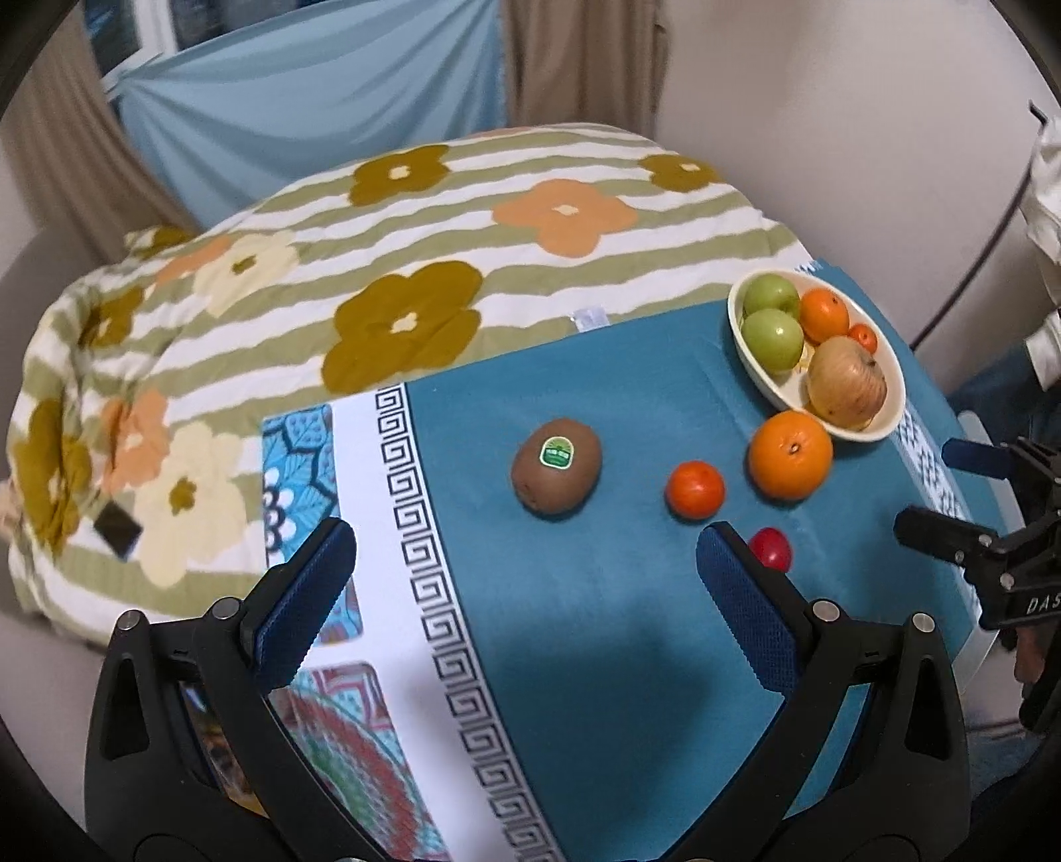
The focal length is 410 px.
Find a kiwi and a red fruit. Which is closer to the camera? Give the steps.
Kiwi: at (558, 462), depth: about 23.1 cm
Red fruit: at (771, 549), depth: about 20.7 cm
Comparison: 20.7 < 23.1
Closer: red fruit
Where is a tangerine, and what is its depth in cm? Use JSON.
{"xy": [790, 450], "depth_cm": 21.8}
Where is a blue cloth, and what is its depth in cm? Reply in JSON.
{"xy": [233, 118], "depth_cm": 79.8}
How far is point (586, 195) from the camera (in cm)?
80.1
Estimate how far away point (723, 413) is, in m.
0.289
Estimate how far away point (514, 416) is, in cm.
29.4
